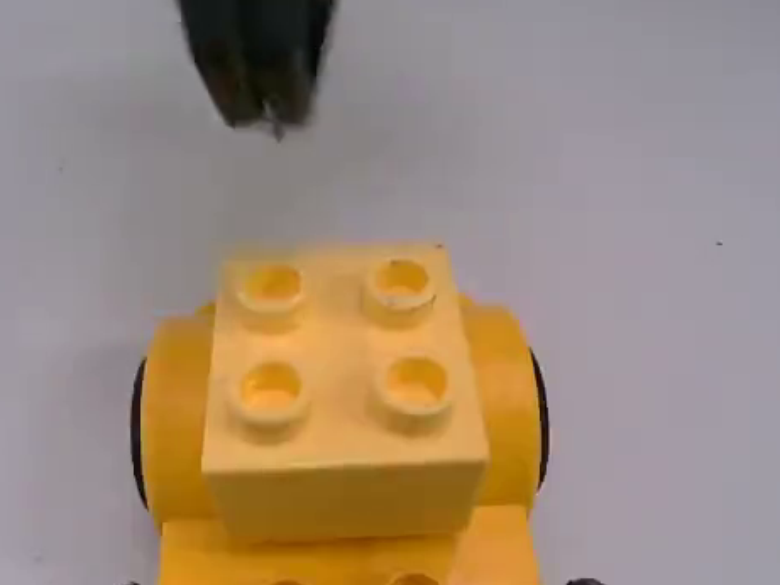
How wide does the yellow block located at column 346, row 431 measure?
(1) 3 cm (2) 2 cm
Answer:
1
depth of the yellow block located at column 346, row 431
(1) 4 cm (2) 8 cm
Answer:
2
